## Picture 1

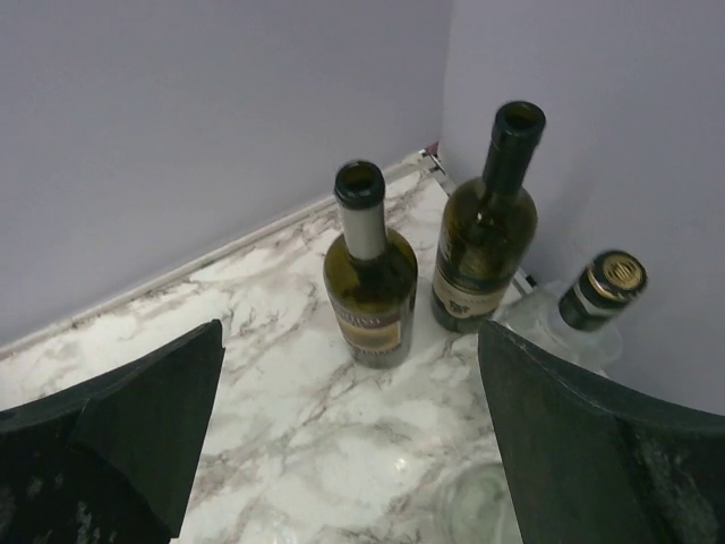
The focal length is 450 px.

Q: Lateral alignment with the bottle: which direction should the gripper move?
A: Right
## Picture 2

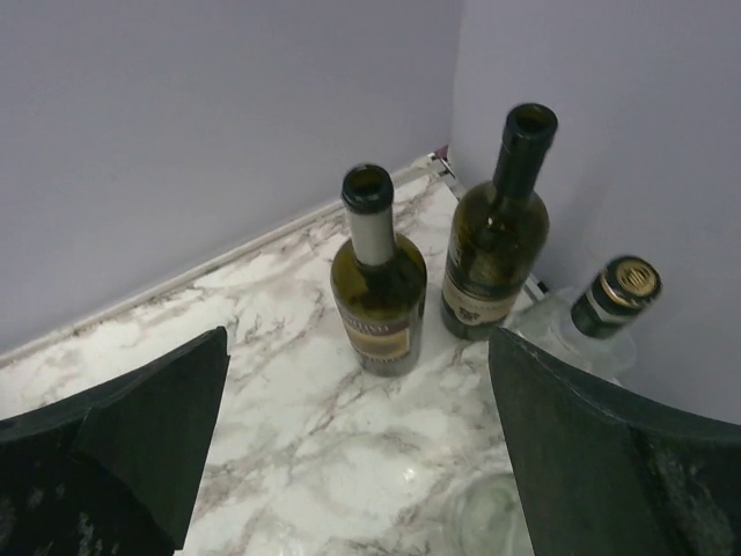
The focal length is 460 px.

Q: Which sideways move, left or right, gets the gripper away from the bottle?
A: Left
